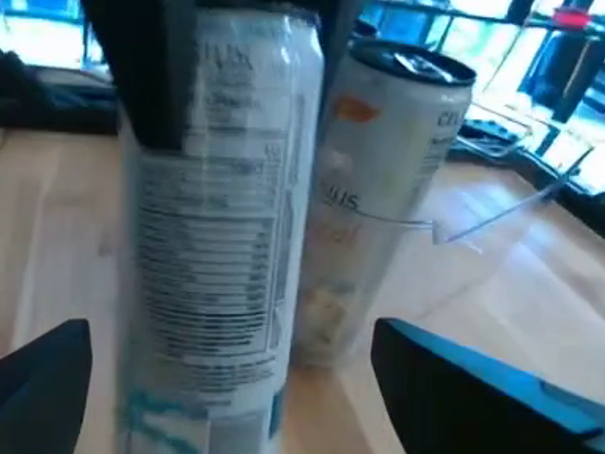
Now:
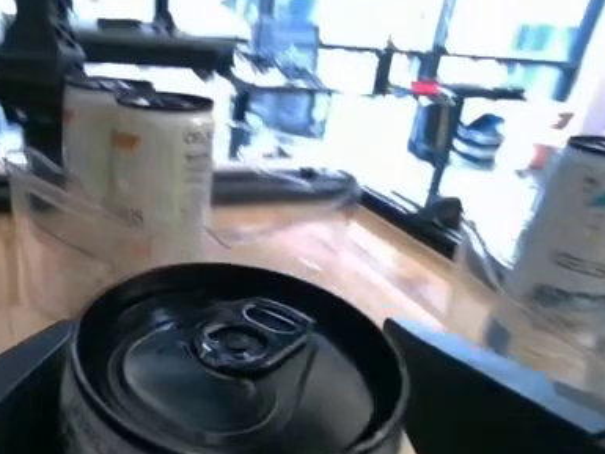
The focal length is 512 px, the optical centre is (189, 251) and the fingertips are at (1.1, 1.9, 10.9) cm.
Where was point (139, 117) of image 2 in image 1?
[384, 84]
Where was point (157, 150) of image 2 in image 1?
[400, 128]
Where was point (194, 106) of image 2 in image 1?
[457, 80]
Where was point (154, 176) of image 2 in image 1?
[386, 158]
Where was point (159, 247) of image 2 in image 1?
[364, 238]
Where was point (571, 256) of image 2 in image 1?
out of view
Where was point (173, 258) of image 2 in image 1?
[375, 252]
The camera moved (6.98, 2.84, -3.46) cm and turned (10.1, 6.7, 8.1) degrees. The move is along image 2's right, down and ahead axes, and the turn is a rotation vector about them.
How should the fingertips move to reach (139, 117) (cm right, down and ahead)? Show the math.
Match in image 1: (384, 84)
Lens distortion: small
Corrected for the turn = (384, 84) rotated by (-10.1, -6.7, -8.1) degrees = (294, 164)
Parallax in x = 294 - 139 = 155 px
Pixels from centre = 294 - 189 = 105 px
Depth = (focal length · move right - pixels from centre · move ahead) / parallax = (512 · 6.98 - 105 · (-3.46)) / 155 = (3573.76 - (-363.3)) / 155 = 3937.06 / 155 = 25.4 cm
Right of the camera = (x - centre x) · depth / focal length = (139 - 189) · 25.4 / 512 = -2.5 cm
Down from the camera = (y - centre y) · depth / focal length = (117 - 251) · 25.4 / 512 = -6.6 cm
From the fingertips = (right, down, depth) - fingertips = (-2.5, -6.6, 25.4) - (1.1, 1.9, 10.9) = (-3.6, -8.5, 14.5) cm
Would closing now pinch that exact spot? no
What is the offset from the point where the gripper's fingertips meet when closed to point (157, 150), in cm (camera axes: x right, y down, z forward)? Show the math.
Match in image 1: (400, 128)
Lens distortion: small
Corrected for the turn = (400, 128) rotated by (-10.1, -6.7, -8.1) degrees = (316, 201)
Parallax in x = 316 - 157 = 159 px
Pixels from centre = 316 - 189 = 127 px
Depth = (focal length · move right - pixels from centre · move ahead) / parallax = (512 · 6.98 - 127 · (-3.46)) / 159 = (3573.76 - (-439.42)) / 159 = 4013.18 / 159 = 25.2 cm
Right of the camera = (x - centre x) · depth / focal length = (157 - 189) · 25.2 / 512 = -1.6 cm
Down from the camera = (y - centre y) · depth / focal length = (150 - 251) · 25.2 / 512 = -5.0 cm
From the fingertips = (right, down, depth) - fingertips = (-1.6, -5.0, 25.2) - (1.1, 1.9, 10.9) = (-2.7, -6.9, 14.3) cm
Would closing now pinch that exact spot? no
